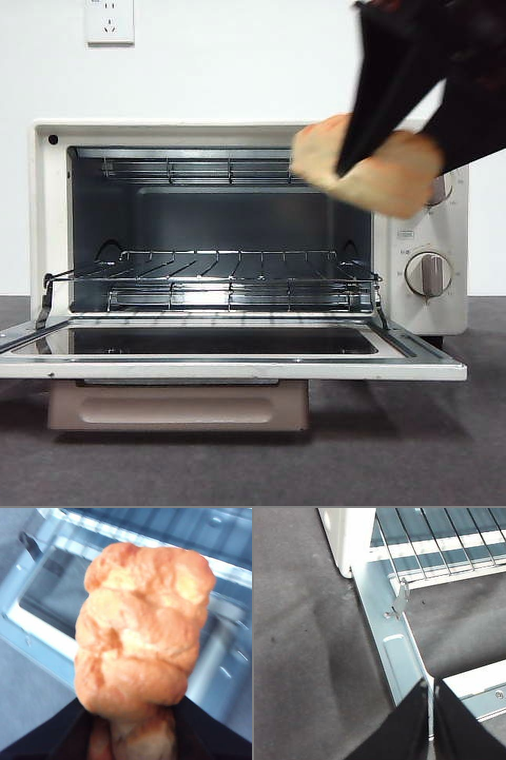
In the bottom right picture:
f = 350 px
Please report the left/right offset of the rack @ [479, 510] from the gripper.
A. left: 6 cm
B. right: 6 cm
B
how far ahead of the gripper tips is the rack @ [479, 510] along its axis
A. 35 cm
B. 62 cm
A
